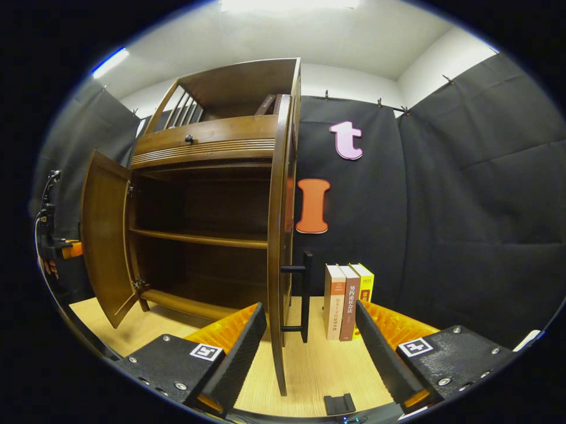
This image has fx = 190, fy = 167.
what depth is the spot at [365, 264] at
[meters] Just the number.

0.251

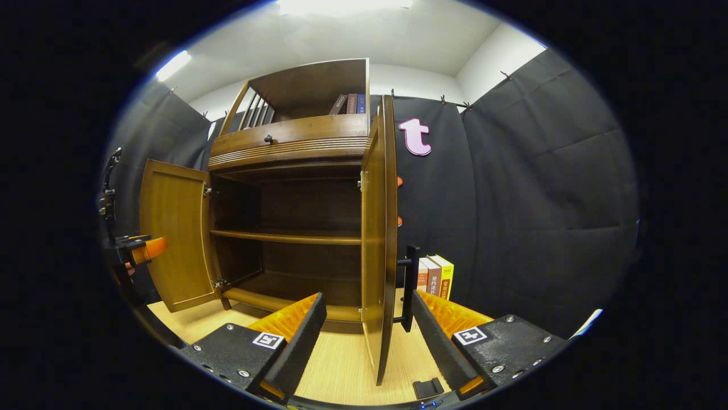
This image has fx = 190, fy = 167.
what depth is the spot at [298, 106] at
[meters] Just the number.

0.243

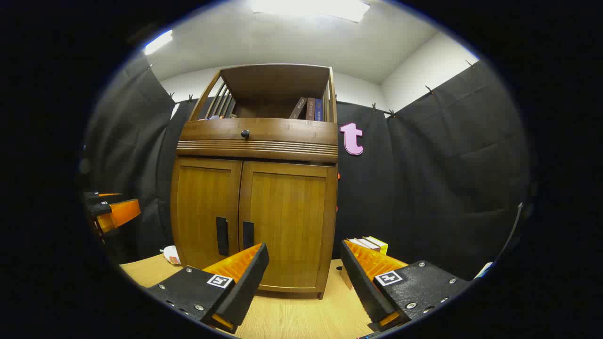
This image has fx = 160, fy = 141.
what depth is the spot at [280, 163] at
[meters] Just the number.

0.434

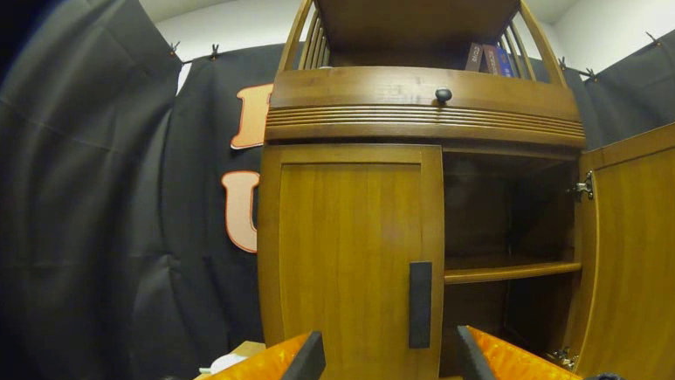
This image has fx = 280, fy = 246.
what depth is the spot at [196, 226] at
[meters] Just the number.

1.012

